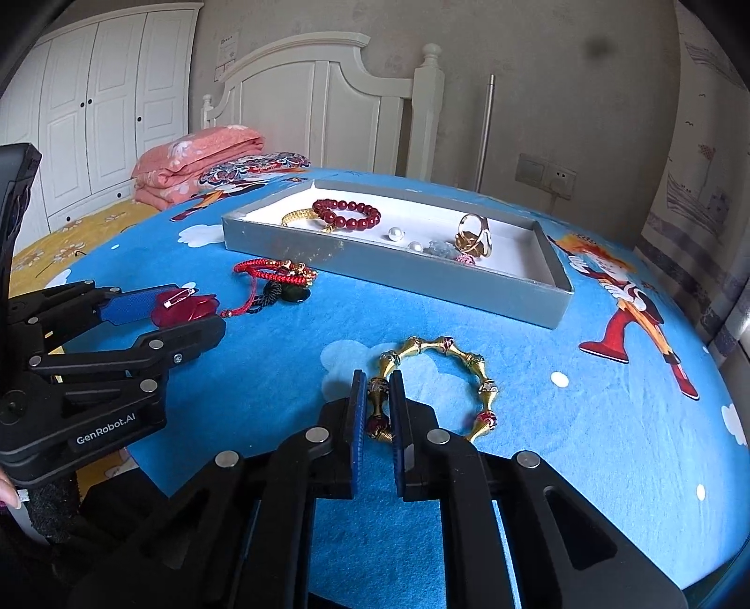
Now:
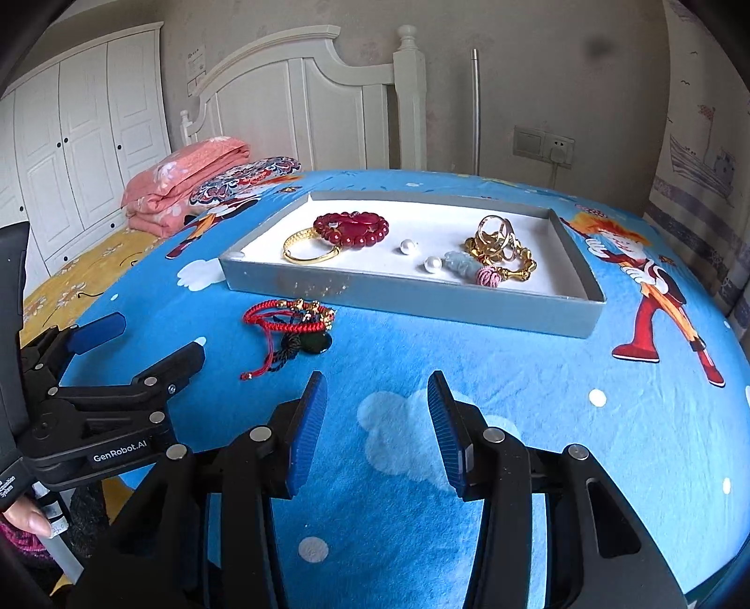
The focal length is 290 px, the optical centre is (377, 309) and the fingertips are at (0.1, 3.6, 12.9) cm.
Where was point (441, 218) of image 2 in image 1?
[432, 217]
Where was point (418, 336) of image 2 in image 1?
[390, 302]
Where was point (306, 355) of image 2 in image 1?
[284, 303]
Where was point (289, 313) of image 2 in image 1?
[276, 269]
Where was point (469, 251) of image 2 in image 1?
[453, 244]
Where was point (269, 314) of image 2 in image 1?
[258, 268]
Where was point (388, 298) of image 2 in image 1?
[368, 268]
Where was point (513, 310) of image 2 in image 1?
[483, 290]
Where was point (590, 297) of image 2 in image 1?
[558, 285]
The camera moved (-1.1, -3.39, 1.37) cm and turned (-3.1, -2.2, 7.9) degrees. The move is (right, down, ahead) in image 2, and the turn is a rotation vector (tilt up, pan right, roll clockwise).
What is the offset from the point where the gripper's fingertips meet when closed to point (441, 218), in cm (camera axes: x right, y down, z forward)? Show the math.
In image 1: (432, 217)
Lens distortion: small
Without the rotation = (432, 217) rotated by (3.1, 2.2, -7.9) degrees = (430, 191)
Parallax in y = 191 - 218 = -27 px
Pixels from centre = 191 - 309 = -118 px
Depth = (focal length * move down - pixels from centre * move ahead) / parallax = (290 * (-3.39) - (-118) * 1.37) / (-27) = (-983.1 - (-161.66)) / (-27) = -821.44 / (-27) = 30.4 cm
Right of the camera: about 7.2 cm
Down from the camera: about -10.1 cm
From the fingertips = (right, down, depth) - fingertips = (7.2, -10.1, 30.4) - (0.1, 3.6, 12.9) = (7.1, -13.7, 17.5) cm
Would closing now pinch that exact spot? no
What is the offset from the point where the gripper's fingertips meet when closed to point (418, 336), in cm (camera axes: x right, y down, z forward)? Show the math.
In image 1: (390, 302)
Lens distortion: small
Without the rotation = (390, 302) rotated by (3.1, 2.2, -7.9) degrees = (399, 284)
Parallax in y = 284 - 336 = -52 px
Pixels from centre = 284 - 309 = -25 px
Depth = (focal length * move down - pixels from centre * move ahead) / parallax = (290 * (-3.39) - (-25) * 1.37) / (-52) = (-983.1 - (-34.25)) / (-52) = -948.85 / (-52) = 18.2 cm
Right of the camera = (x - centre x) * depth / focal length = (418 - 377) * 18.2 / 290 = 2.6 cm
Down from the camera = (y - centre y) * depth / focal length = (336 - 309) * 18.2 / 290 = 1.7 cm
From the fingertips = (right, down, depth) - fingertips = (2.6, 1.7, 18.2) - (0.1, 3.6, 12.9) = (2.5, -1.9, 5.3) cm
Would closing now pinch that exact spot? no
